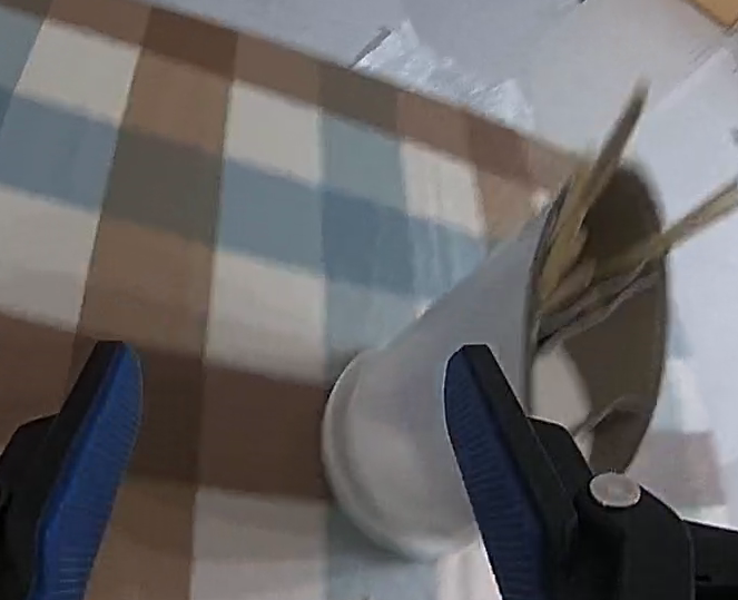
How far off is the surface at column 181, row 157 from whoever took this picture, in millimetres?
362

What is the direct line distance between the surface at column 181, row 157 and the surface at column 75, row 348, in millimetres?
131

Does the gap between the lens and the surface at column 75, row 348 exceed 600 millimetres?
no

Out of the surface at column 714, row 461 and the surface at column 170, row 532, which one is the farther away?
surface at column 714, row 461

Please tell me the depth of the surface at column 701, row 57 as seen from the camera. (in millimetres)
2251

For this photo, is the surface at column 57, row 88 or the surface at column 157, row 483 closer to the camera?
surface at column 157, row 483

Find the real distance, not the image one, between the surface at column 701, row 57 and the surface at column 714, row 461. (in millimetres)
2249

